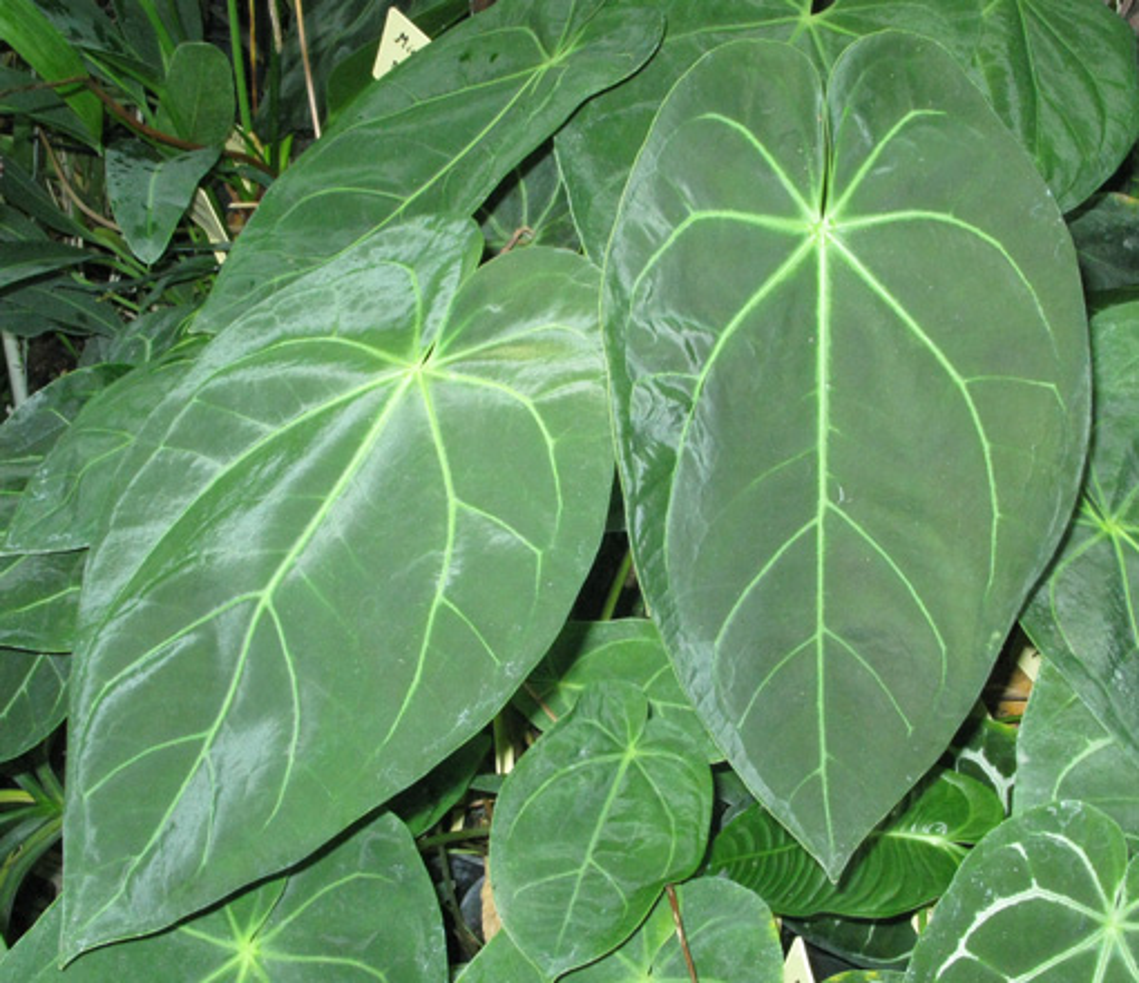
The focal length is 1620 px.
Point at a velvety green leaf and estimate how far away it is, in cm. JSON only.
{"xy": [838, 414], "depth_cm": 68.1}
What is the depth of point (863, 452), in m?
0.679
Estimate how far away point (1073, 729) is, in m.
0.819
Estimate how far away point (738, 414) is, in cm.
68.0
